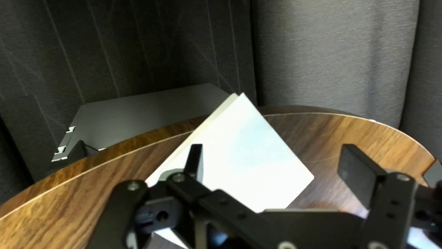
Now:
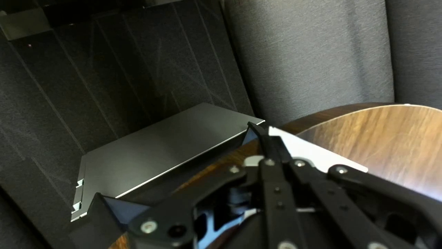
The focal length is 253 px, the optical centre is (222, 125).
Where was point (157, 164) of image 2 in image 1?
[146, 129]
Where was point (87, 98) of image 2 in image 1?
[98, 50]
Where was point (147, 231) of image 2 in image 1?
on the gripper
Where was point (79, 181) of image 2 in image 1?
[71, 127]
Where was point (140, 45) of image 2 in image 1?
[161, 11]
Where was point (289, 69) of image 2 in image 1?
[300, 70]
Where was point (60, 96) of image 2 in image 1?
[72, 43]
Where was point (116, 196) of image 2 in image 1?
[99, 149]
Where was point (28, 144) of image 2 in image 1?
[33, 81]
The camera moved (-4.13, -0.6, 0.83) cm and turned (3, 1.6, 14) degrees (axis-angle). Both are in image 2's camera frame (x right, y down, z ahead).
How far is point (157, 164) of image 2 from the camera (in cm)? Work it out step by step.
Match in image 1: (146, 129)
Lens distortion: small
Without the rotation = (146, 129) rotated by (-3, -1.6, -14) degrees = (143, 162)
Parallax in x = 143 - 157 = -14 px
Pixels from centre = 143 - 222 = -79 px
Depth = (focal length × move right - pixels from centre × move ahead) / parallax = (253 × (-4.13) - (-79) × 0.83) / (-14) = (-1044.89 - (-65.57)) / (-14) = -979.32 / (-14) = 70.0 cm
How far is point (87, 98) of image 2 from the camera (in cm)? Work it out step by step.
Match in image 1: (98, 50)
Lens distortion: small
Without the rotation = (98, 50) rotated by (-3, -1.6, -14) degrees = (78, 96)
Parallax in x = 78 - 87 = -9 px, too small to triangulate
Depth by eye ≈ 97.6 cm
